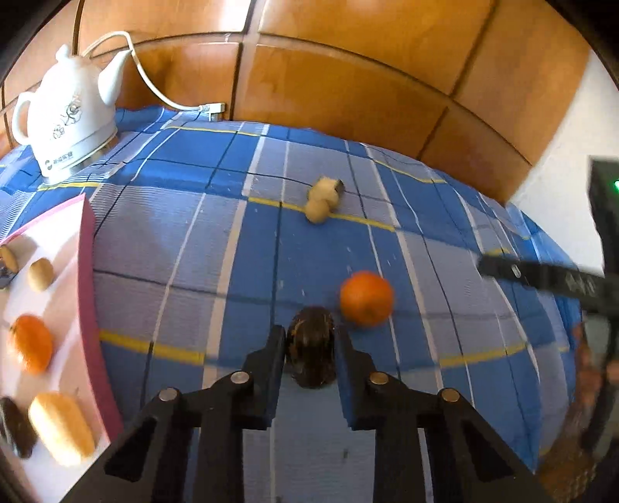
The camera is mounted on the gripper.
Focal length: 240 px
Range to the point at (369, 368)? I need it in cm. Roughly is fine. around 8 centimeters
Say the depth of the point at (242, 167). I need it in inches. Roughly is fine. around 10 inches
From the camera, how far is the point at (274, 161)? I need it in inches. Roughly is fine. around 11 inches
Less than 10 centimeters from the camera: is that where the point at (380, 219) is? no
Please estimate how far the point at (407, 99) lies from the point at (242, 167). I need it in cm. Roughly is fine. around 34 centimeters
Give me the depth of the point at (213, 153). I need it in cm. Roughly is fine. around 26 centimeters
